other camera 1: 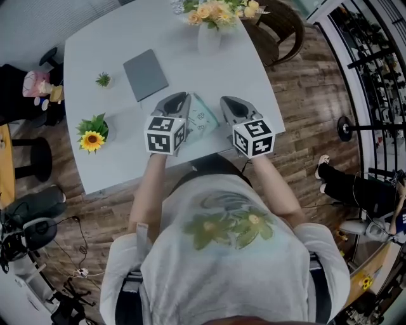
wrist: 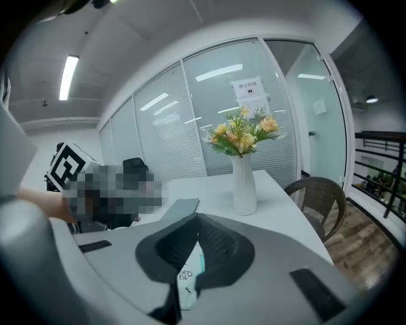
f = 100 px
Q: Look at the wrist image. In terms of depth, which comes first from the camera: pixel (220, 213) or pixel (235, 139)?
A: Pretty sure it's pixel (235, 139).
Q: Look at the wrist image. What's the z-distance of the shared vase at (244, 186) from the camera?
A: Maybe 32 centimetres.
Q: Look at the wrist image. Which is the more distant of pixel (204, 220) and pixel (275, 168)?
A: Pixel (275, 168) is the more distant one.
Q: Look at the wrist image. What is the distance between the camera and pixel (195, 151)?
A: Somewhere near 118 centimetres.
